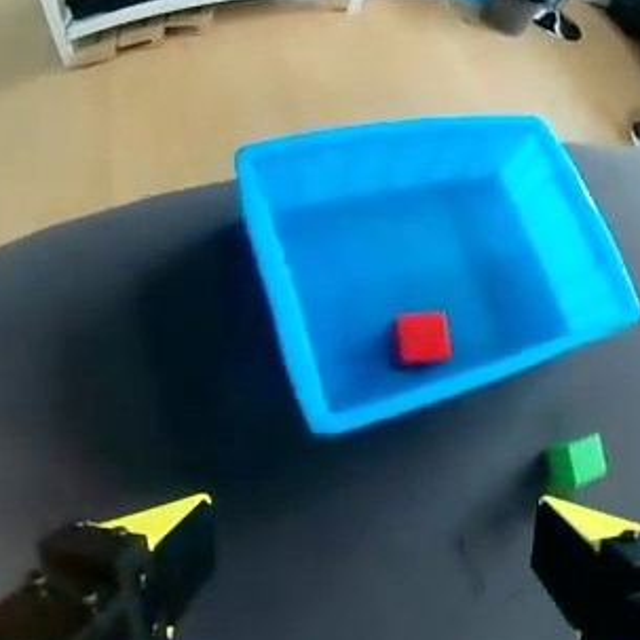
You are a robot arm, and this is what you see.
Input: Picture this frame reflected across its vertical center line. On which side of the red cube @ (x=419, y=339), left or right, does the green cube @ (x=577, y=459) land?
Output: left
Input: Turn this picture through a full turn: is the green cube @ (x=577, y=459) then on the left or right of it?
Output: right
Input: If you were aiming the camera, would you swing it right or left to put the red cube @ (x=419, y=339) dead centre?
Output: right
